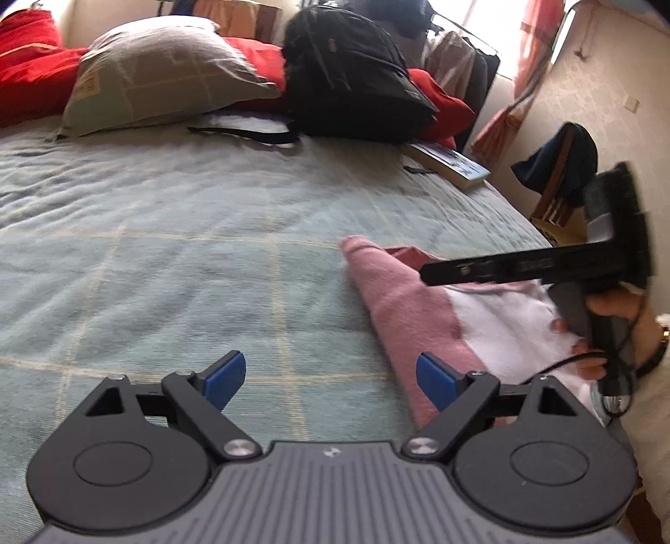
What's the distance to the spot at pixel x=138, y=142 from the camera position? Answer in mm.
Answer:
I'd say 406 mm.
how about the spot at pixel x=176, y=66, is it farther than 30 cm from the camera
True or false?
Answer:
true
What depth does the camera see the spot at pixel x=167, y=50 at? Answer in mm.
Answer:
The depth is 433 mm.
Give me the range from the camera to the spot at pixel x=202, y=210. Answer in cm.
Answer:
Approximately 31.6 cm.
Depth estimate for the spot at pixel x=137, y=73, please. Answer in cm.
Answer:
The spot at pixel x=137, y=73 sits about 40.5 cm away.
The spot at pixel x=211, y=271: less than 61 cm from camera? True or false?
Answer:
true
